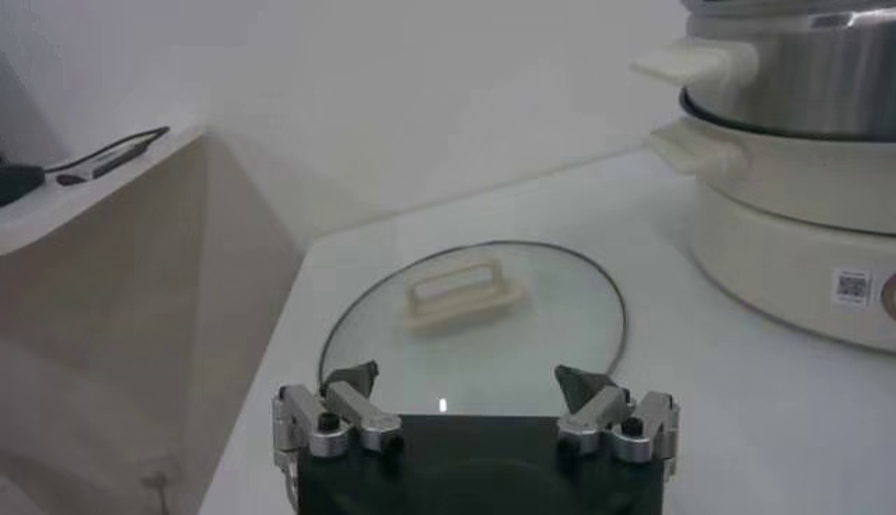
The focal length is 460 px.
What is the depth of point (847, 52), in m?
0.222
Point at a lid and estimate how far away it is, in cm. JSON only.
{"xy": [501, 309], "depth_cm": 42.7}
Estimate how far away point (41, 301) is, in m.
0.719
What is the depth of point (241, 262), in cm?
71.0
